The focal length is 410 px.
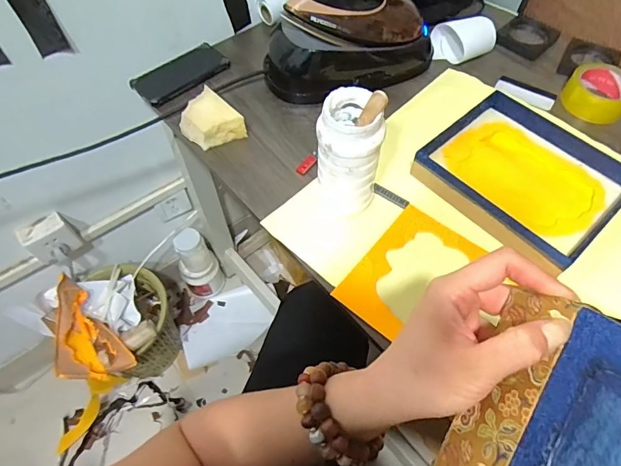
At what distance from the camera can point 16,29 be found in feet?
1.837

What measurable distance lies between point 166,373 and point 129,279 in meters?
0.309

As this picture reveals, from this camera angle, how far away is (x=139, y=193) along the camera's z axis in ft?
3.174

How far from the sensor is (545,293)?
9.45 inches

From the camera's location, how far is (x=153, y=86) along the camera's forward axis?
0.700m

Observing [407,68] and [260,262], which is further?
[260,262]

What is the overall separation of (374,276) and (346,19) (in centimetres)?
38.1

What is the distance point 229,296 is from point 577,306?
1132 mm

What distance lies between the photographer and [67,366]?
0.896 meters

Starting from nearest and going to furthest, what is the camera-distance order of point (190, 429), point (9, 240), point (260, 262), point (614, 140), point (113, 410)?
1. point (190, 429)
2. point (614, 140)
3. point (9, 240)
4. point (113, 410)
5. point (260, 262)

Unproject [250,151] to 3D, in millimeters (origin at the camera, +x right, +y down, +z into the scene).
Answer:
(-93, -128, 646)

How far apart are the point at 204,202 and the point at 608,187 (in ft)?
2.607

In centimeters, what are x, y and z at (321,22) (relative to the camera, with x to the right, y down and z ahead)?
(1.6, -31.3, 61.6)

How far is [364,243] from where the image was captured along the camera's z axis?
2.024ft

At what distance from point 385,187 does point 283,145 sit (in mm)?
177

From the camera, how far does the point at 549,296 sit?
0.787 ft

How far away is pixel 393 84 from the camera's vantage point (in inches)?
28.18

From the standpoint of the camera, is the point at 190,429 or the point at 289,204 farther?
the point at 289,204

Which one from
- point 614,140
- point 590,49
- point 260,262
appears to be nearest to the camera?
point 614,140

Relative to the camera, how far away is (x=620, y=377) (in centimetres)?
23.9

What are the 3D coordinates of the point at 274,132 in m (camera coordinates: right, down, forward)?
(-0.058, -0.162, 0.664)

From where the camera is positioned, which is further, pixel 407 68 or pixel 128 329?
pixel 128 329

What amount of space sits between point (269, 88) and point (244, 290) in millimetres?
693
